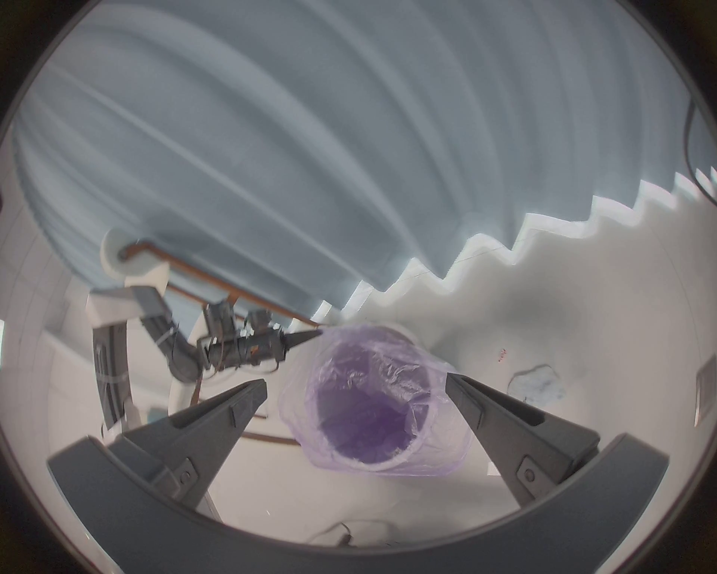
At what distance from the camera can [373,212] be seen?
0.469 meters

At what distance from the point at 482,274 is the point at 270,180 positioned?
56.5 centimetres

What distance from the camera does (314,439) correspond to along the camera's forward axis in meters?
0.265

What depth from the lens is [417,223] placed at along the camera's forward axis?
1.328ft

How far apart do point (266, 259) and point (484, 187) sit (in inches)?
23.05

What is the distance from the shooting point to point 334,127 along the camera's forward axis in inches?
10.20

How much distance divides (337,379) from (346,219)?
0.358 m

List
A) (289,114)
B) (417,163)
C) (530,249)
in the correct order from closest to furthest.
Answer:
(289,114) → (417,163) → (530,249)

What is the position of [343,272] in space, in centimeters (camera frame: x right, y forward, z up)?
(-4.9, 66.4, 5.5)

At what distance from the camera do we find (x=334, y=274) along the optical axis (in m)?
0.654

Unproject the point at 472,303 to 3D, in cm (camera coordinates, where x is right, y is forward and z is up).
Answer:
(29.7, 45.6, -3.8)

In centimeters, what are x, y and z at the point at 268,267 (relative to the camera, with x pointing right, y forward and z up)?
(-27.0, 55.2, 6.6)

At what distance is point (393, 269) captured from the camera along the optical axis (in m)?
0.595

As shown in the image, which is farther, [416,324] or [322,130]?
[416,324]

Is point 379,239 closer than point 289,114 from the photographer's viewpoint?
No

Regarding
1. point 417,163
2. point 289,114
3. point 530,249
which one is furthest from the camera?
point 530,249

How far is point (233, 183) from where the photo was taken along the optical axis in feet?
1.046

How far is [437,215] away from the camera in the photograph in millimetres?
411

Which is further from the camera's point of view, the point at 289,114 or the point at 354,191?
the point at 354,191

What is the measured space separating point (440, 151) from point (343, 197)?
231mm

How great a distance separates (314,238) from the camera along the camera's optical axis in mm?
451

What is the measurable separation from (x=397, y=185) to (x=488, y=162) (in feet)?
0.585

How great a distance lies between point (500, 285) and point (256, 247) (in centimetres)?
66.9
